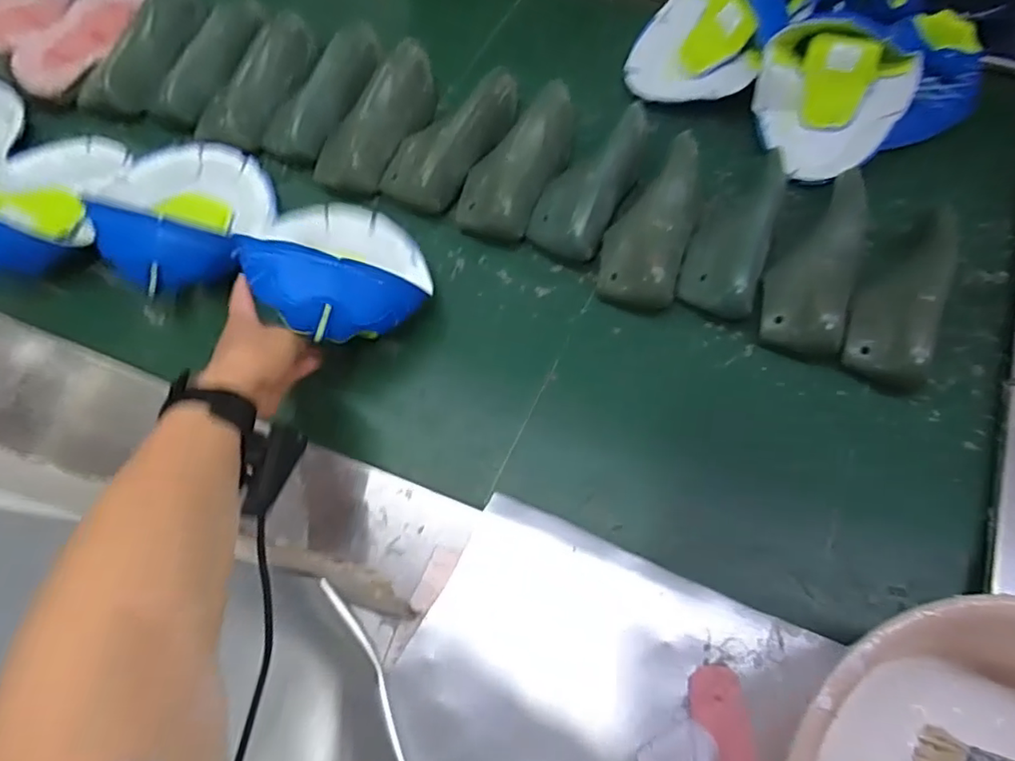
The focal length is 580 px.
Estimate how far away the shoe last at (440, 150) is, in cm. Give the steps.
Edges: (507, 70), (402, 205)
Real size ≈ 21.1 cm
Apparent size = √((507 - 402)² + (205 - 70)²) = 171 px
Depth = focal length × real size / apparent size = 580 × 21.1 / 171 = 71.6 cm
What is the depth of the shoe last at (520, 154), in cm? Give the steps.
Edges: (565, 84), (472, 234)
Real size ≈ 21.2 cm
Apparent size = √((565 - 472)² + (234 - 84)²) = 176 px
Depth = focal length × real size / apparent size = 580 × 21.2 / 176 = 69.9 cm
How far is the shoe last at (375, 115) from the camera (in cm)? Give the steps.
Edges: (426, 51), (331, 188)
Real size ≈ 20.8 cm
Apparent size = √((426 - 331)² + (188 - 51)²) = 167 px
Depth = focal length × real size / apparent size = 580 × 20.8 / 167 = 72.2 cm
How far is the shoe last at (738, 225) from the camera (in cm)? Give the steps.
Edges: (772, 151), (723, 319)
Real size ≈ 19.6 cm
Apparent size = √((772 - 723)² + (319 - 151)²) = 175 px
Depth = focal length × real size / apparent size = 580 × 19.6 / 175 = 65.0 cm
